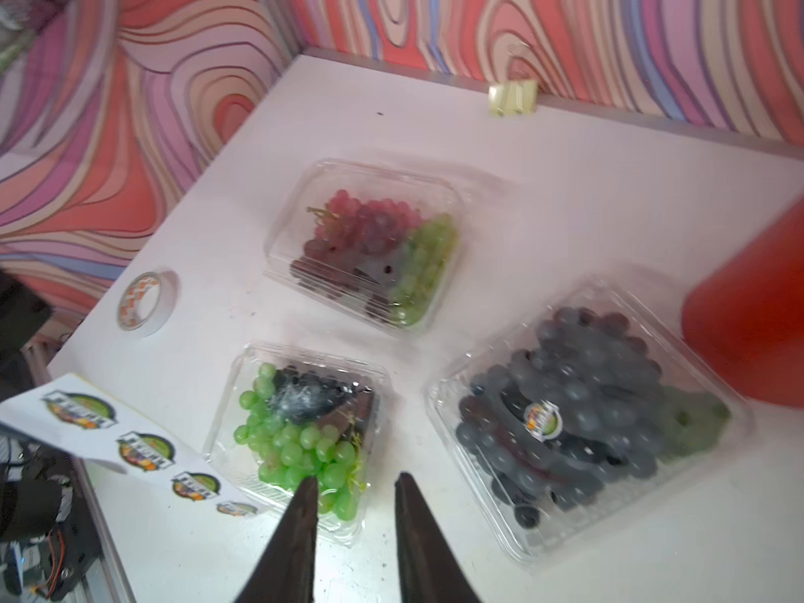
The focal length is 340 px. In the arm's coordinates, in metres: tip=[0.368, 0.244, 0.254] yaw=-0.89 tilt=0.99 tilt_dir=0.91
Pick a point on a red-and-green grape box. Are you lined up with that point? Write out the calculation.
Red-and-green grape box: at (368, 244)
Where the gripper would land if lowered straight down: (446, 493)
Offset right in the picture ≈ -0.052 m
Offset up in the picture ≈ 0.217 m
Picture right, in the arm's axes = (cos(yaw), sin(yaw)) = (cos(-0.89), sin(-0.89)) = (0.629, -0.777)
Picture up, in the arm's axes = (-sin(yaw), cos(yaw)) = (0.777, 0.629)
Move = offset right × picture right + offset up × picture up = -0.052 × (0.629, -0.777) + 0.217 × (0.777, 0.629) = (0.136, 0.177) m
New position = tip + move = (0.368, 0.244) + (0.136, 0.177) = (0.504, 0.421) m
Length of the move = √(0.136² + 0.177²) = 0.223 m
Lined up (within 0.02 m)? 0.223 ≥ 0.02, so no
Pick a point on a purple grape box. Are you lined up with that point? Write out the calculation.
Purple grape box: at (586, 417)
Where the gripper would land if lowered straight down: (446, 493)
Offset right in the picture ≈ 0.105 m
Offset up in the picture ≈ 0.044 m
Picture right, in the arm's axes = (cos(yaw), sin(yaw)) = (cos(-0.89), sin(-0.89)) = (0.629, -0.777)
Picture up, in the arm's axes = (-sin(yaw), cos(yaw)) = (0.777, 0.629)
Move = offset right × picture right + offset up × picture up = 0.105 × (0.629, -0.777) + 0.044 × (0.777, 0.629) = (0.100, -0.054) m
New position = tip + move = (0.368, 0.244) + (0.100, -0.054) = (0.468, 0.190) m
Length of the move = √(0.100² + (-0.054)²) = 0.114 m
Lined up (within 0.02 m)? 0.114 ≥ 0.02, so no
